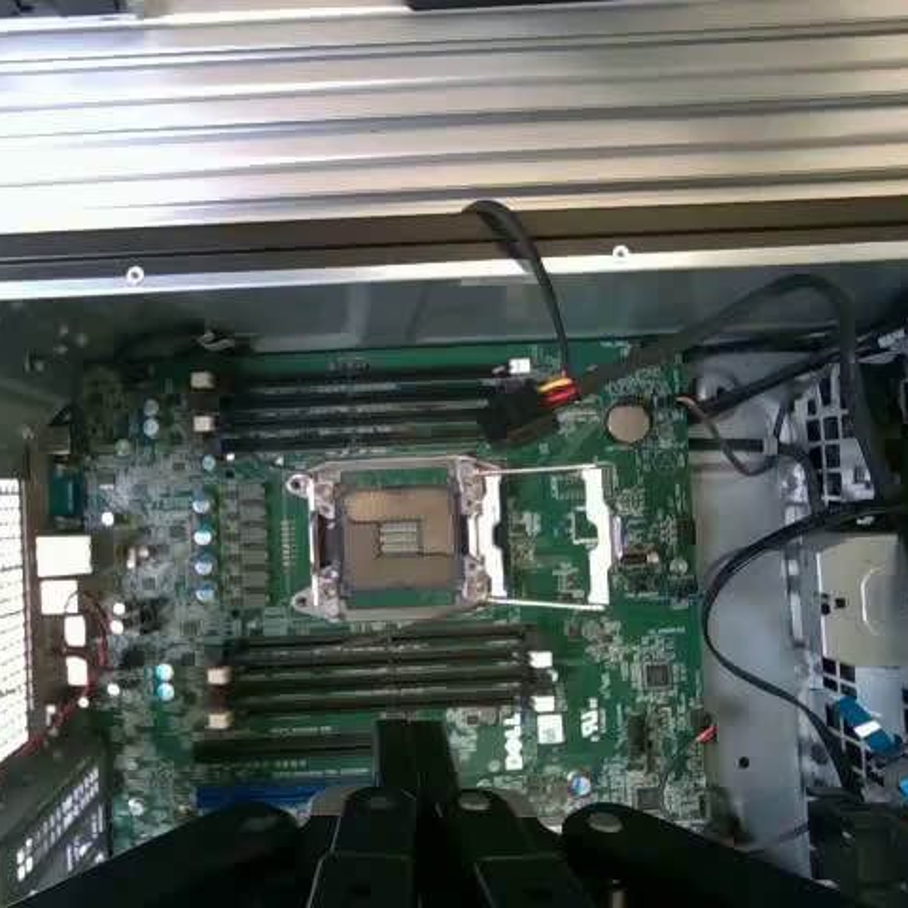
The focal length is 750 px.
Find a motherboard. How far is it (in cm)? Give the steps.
Pixel: (337, 562)
Opposite edges: (98, 604), (693, 576)
Size in the image = sqrt((693 - 98)^2 + (604 - 576)^2) = 596 px
Actual size ≈ 28.6 cm
Depth = focal length * actual size / size in the image = 750 * 28.6 / 596 = 36.0 cm
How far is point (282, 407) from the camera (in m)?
0.36
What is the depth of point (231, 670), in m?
0.35
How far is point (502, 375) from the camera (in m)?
0.35
